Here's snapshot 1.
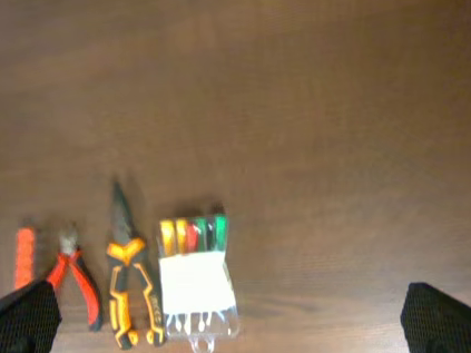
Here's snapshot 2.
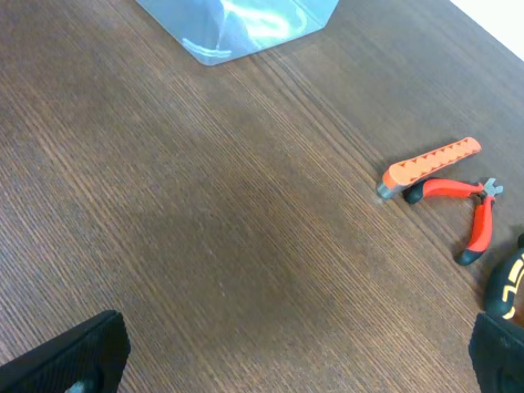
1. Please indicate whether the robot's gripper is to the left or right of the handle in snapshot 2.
left
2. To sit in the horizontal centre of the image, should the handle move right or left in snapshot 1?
right
